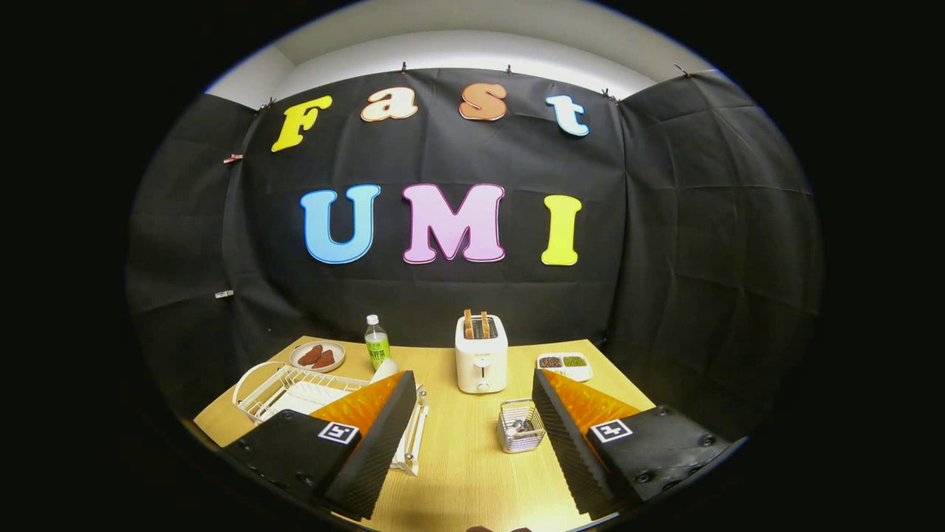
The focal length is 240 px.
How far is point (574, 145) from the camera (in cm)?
85.3
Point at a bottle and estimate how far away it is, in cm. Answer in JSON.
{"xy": [375, 335], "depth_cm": 55.7}
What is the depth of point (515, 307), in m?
0.909
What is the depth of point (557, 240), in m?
0.895
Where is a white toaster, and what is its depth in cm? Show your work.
Location: (480, 352)
Endpoints: (455, 355), (507, 353)
Span in the image = √((507 - 455)² + (355 - 353)²) = 52 px
Actual span ≈ 11.6 cm
Distance = focal length · actual span / span in the image = 240 · 11.6 / 52 = 53.5 cm
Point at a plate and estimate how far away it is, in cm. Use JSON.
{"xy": [306, 346], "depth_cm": 65.5}
